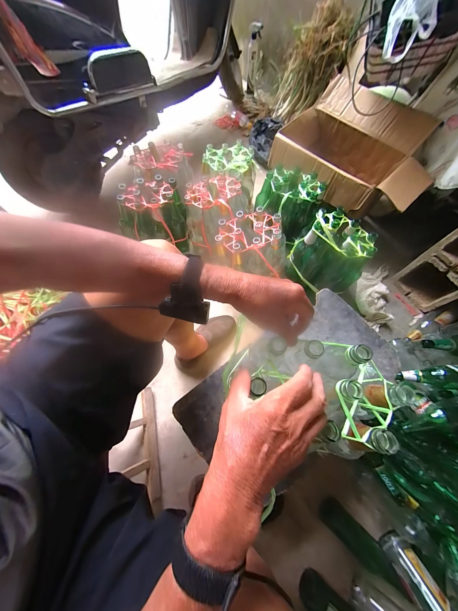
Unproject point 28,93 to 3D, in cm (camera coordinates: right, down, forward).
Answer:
(-62.1, -65.6, 64.5)

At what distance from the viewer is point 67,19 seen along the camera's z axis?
2.199 feet

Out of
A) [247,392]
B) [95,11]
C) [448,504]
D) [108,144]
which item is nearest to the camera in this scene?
[247,392]

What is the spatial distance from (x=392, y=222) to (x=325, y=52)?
0.921m

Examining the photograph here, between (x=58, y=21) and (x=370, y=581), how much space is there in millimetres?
1850

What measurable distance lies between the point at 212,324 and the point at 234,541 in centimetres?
62.4

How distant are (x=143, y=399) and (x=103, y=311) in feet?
1.543

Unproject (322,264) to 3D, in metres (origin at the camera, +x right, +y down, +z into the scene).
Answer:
(0.328, -0.145, 0.729)

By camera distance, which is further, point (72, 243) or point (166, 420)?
point (166, 420)

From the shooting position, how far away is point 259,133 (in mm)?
1223

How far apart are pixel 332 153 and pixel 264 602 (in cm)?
139.6

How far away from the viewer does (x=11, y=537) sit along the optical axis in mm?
214

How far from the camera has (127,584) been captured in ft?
0.833

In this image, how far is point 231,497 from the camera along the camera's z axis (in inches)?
7.48

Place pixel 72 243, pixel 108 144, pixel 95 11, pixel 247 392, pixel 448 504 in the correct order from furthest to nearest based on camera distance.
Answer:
pixel 108 144 → pixel 95 11 → pixel 448 504 → pixel 247 392 → pixel 72 243

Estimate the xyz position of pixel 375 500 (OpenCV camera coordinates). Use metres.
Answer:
(0.422, 0.559, 0.598)

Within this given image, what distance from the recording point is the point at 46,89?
68.7 cm

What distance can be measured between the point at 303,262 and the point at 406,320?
0.488 meters

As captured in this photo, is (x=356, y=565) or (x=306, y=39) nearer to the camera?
(x=356, y=565)

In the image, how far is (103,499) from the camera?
31.9 cm

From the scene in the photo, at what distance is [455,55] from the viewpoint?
0.664 meters

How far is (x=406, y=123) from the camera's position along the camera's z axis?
0.778 meters
